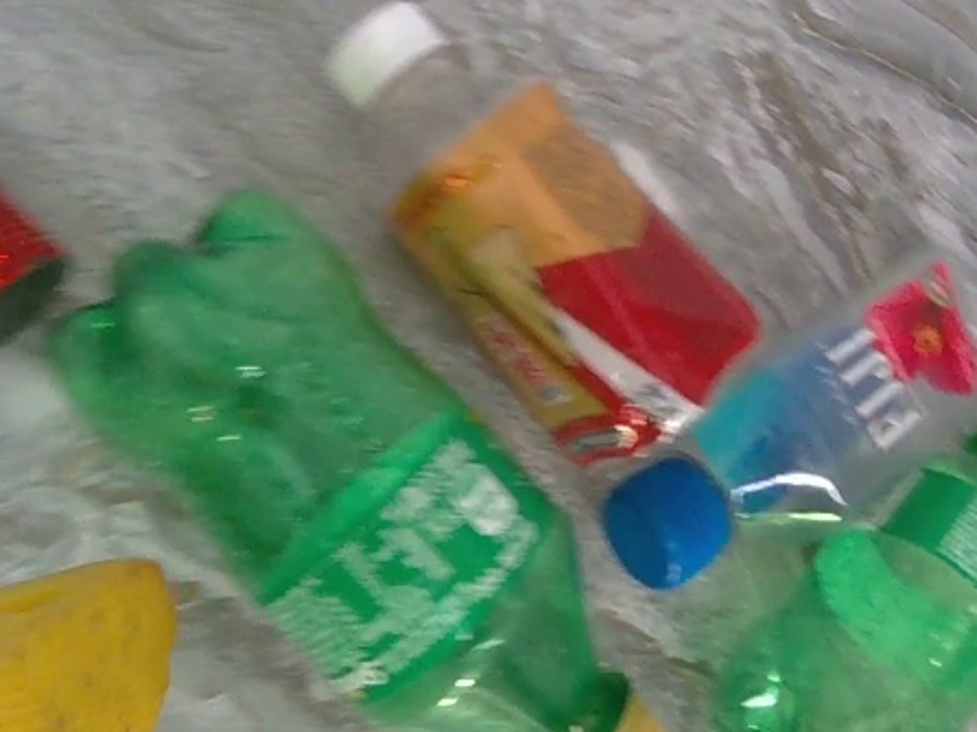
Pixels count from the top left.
Considering only the vertical axis of the image, is the green bottle seen at 357,523 down or up from the orange-labelled bottle seen at 551,272?
down
Quick check: is the blue cap seen at 667,523 more than 9 cm away from the fingertips on the gripper, as the crow flies?
yes
To get the blue cap seen at 667,523 over to the green bottle seen at 357,523, would it have to go right or left in the image?
left
Locate the green bottle seen at 357,523 first; is the orange-labelled bottle seen at 551,272 on its left or right side in the image?
right
